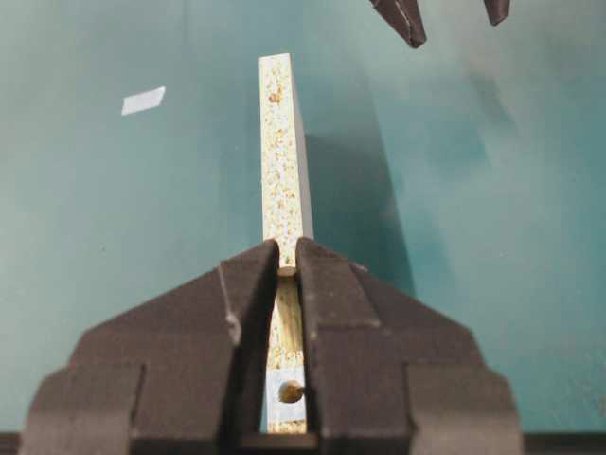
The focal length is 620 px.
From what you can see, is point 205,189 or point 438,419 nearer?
point 438,419

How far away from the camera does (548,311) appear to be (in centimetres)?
25.3

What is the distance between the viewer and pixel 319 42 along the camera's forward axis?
422 millimetres

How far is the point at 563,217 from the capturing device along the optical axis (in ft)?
0.934

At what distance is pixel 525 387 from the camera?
0.233m

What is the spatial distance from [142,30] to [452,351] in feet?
1.492

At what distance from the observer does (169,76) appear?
427mm

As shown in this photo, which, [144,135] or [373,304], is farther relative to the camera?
[144,135]

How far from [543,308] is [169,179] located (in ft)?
0.689

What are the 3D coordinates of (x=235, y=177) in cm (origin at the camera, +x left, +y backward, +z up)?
(3.5, -34.3, 3.2)

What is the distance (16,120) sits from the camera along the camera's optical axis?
0.421m

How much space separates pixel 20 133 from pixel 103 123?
0.196ft

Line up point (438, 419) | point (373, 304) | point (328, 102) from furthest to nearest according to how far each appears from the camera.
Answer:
point (328, 102) > point (373, 304) > point (438, 419)

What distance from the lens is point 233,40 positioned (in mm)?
443

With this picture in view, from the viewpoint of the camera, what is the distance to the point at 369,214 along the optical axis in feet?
1.004

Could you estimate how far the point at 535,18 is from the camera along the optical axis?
39.8cm

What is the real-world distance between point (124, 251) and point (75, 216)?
0.154 feet

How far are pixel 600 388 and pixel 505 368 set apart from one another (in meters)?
0.034

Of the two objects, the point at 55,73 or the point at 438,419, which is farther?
the point at 55,73

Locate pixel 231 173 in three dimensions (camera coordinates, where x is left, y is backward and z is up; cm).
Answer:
(3.8, -34.5, 3.4)

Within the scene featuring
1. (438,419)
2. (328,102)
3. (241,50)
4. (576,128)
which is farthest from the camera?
(241,50)

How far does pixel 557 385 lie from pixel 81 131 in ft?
1.039

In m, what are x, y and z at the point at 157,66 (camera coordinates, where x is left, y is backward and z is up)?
(0.100, -0.437, 0.120)
